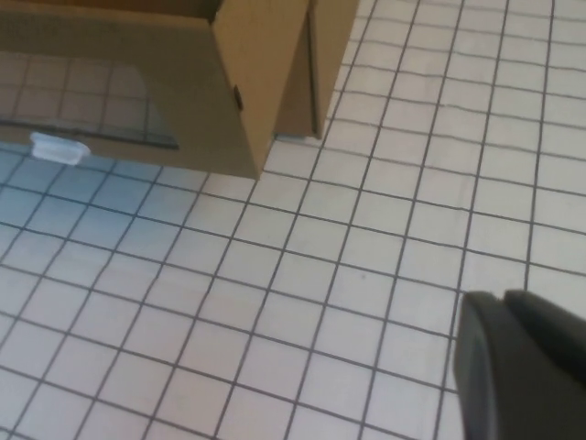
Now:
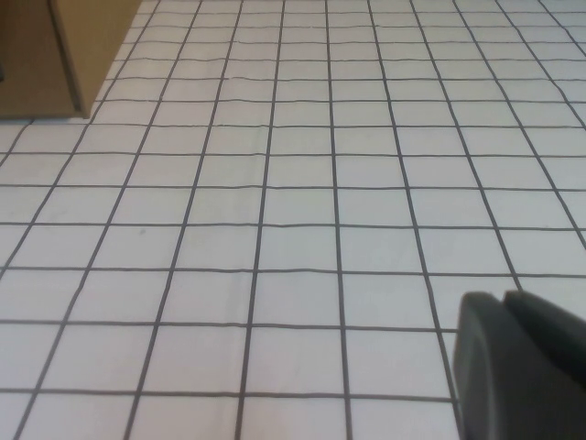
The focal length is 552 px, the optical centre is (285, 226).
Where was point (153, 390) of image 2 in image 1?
[373, 425]
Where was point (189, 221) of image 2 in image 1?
[400, 273]
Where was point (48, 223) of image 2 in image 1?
[294, 252]
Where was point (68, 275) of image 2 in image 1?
[311, 307]
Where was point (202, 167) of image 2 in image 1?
[413, 215]
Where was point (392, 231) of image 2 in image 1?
hidden
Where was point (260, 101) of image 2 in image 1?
[471, 141]
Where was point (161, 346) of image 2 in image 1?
[377, 388]
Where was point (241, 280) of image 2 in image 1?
[439, 344]
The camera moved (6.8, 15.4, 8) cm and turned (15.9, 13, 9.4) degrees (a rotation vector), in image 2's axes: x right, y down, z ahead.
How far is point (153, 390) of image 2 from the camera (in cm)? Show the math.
In image 1: (373, 425)
Lens distortion: small
With the camera's turn undone = (373, 425) rotated by (-15.9, -13, -9.4) degrees = (300, 607)
Parallax in y = 607 - 390 = 217 px
Pixels from centre = 607 - 226 = 381 px
Depth = (focal length * move down - pixels from centre * move ahead) / parallax = (552 * 15.4 - 381 * 8) / 217 = (8500.8 - 3048) / 217 = 5452.8 / 217 = 25.1 cm
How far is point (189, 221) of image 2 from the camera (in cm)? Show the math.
In image 1: (400, 273)
Lens distortion: small
With the camera's turn undone = (400, 273) rotated by (-15.9, -13, -9.4) degrees = (295, 422)
Parallax in y = 422 - 221 = 201 px
Pixels from centre = 422 - 226 = 196 px
Depth = (focal length * move down - pixels from centre * move ahead) / parallax = (552 * 15.4 - 196 * 8) / 201 = (8500.8 - 1568) / 201 = 6932.8 / 201 = 34.5 cm
